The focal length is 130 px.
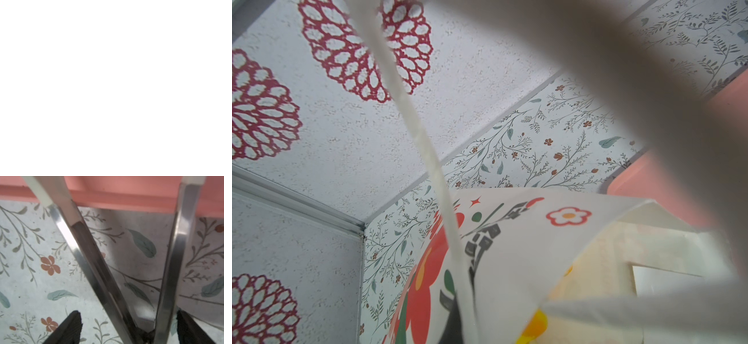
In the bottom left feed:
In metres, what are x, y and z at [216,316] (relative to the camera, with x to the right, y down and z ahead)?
(0.082, 0.041, 0.100)

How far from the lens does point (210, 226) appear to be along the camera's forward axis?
7.9 cm

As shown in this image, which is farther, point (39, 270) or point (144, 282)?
point (39, 270)

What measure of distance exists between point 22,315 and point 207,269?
181mm

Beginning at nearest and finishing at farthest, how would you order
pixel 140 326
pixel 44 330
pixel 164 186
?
pixel 164 186
pixel 140 326
pixel 44 330

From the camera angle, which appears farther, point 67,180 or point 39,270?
point 39,270

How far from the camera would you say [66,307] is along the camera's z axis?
0.458 feet

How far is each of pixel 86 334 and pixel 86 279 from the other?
0.189ft

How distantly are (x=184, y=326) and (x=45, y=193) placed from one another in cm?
10.5

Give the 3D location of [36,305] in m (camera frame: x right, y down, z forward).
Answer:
(-0.073, 0.040, 0.149)

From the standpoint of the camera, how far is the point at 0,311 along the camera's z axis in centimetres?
16.7

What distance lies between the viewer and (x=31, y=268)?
134 millimetres

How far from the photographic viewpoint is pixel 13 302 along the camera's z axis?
0.16 meters

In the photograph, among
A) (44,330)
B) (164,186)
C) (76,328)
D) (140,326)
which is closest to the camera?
(164,186)

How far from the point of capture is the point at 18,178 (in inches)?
3.98

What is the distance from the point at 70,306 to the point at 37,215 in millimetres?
81

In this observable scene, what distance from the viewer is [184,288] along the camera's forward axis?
0.326 feet

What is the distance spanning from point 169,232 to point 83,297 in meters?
0.09

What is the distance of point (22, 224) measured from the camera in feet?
0.39

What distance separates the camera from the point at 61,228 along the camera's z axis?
72mm

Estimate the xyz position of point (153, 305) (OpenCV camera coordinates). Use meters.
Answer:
(0.035, 0.035, 0.113)

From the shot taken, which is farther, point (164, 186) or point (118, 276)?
point (118, 276)

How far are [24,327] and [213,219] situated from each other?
0.20 meters
